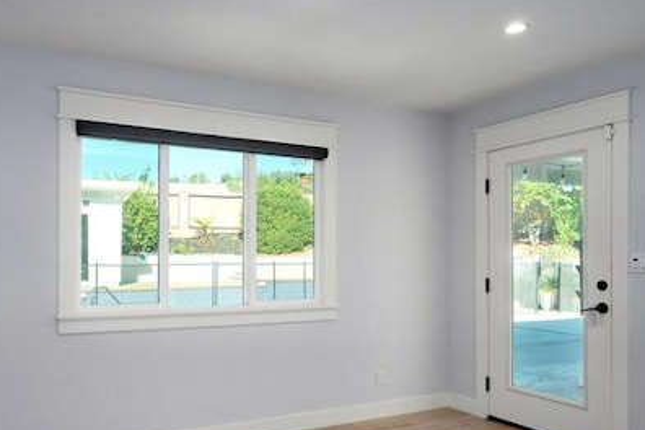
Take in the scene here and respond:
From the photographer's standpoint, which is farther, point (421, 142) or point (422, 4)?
point (421, 142)

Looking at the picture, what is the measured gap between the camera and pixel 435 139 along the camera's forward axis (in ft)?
15.9

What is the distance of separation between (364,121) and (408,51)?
3.35 feet

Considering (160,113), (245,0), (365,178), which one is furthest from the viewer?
(365,178)

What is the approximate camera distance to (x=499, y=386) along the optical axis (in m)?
4.31

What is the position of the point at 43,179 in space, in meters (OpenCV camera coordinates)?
(-1.65, -0.21, 3.06)

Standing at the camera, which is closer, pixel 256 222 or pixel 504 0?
pixel 504 0

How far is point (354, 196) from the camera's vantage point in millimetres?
4336

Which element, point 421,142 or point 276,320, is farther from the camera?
point 421,142

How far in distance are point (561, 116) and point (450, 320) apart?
1807mm

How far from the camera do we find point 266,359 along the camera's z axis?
380 centimetres

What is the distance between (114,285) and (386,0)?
2.27m

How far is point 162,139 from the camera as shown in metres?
3.47

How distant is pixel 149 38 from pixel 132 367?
197cm

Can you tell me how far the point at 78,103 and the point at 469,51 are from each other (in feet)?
7.78

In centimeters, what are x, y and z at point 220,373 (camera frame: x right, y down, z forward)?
(-69, 108, 360)

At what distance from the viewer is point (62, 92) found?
314 cm

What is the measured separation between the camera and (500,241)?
4.38 m

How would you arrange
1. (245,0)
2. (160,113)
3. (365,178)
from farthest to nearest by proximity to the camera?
(365,178), (160,113), (245,0)

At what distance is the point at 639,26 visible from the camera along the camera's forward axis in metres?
3.23

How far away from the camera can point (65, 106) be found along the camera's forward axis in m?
3.15

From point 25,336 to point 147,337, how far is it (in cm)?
73

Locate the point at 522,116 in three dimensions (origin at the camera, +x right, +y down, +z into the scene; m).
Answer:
(1.42, -0.70, 4.26)
